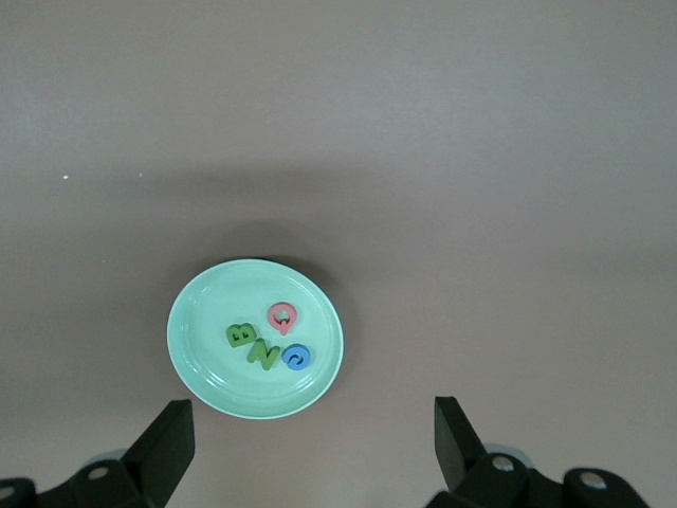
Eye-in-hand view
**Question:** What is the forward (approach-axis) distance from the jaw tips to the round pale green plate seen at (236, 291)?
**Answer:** 302 mm

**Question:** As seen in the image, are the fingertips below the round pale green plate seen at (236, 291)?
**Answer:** yes

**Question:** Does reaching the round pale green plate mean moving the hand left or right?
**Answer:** left

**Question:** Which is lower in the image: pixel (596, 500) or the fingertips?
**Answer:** pixel (596, 500)

